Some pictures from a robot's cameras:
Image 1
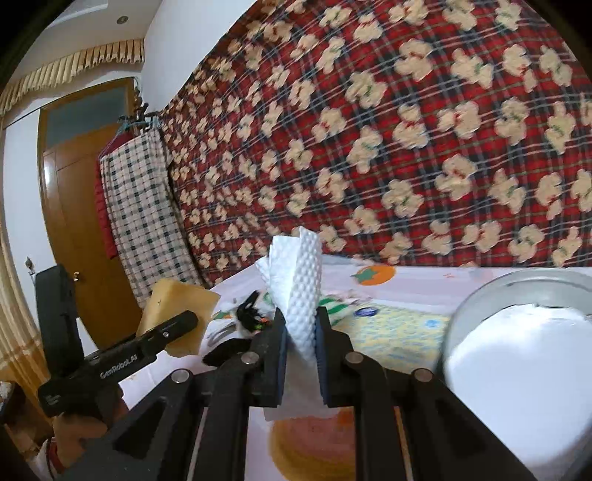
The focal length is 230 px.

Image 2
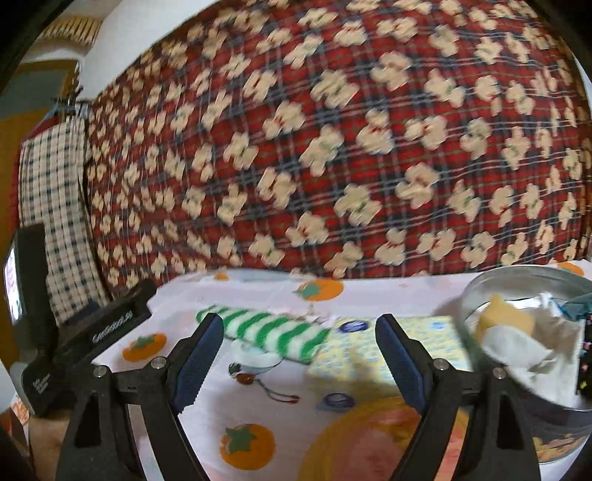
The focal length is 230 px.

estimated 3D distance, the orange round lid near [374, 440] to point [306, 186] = 370 mm
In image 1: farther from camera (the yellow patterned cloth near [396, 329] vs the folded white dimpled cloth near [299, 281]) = the yellow patterned cloth
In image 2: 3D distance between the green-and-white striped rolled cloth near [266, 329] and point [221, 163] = 338 mm
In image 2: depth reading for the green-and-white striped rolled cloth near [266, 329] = 249 mm
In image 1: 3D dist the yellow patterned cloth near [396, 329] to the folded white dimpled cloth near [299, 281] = 157 mm
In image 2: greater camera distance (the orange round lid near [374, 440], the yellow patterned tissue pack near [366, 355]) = the yellow patterned tissue pack
